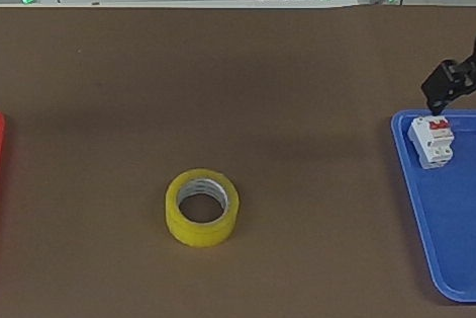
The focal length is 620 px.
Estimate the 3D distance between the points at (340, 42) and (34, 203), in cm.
64.9
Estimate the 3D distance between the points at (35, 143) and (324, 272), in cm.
51.2
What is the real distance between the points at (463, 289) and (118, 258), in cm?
50.3
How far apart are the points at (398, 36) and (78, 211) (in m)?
0.70
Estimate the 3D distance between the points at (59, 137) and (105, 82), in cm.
14.2
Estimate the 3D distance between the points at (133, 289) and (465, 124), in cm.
63.0
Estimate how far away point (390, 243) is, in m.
0.95
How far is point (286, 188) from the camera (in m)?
1.01
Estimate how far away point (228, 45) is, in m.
1.19
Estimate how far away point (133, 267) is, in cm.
92.3
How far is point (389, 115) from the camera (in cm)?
109.0
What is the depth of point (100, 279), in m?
0.91
